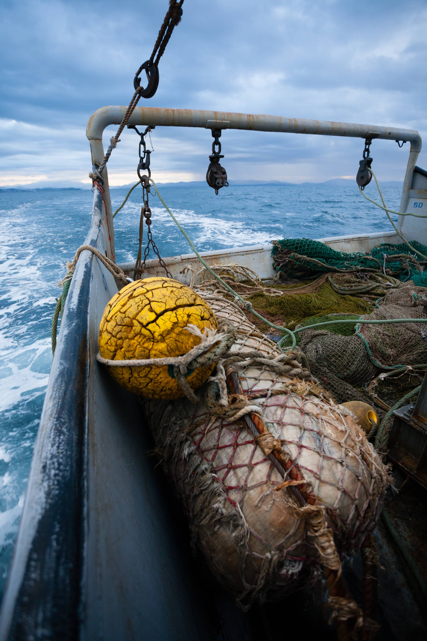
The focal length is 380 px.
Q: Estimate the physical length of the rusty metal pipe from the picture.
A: 248.8 cm
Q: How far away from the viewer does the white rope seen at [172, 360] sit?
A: 105.7 cm
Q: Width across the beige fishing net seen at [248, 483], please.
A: 53.8 cm
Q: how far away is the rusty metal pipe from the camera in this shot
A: 294.3 cm
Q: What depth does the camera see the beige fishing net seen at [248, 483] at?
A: 102.5 cm
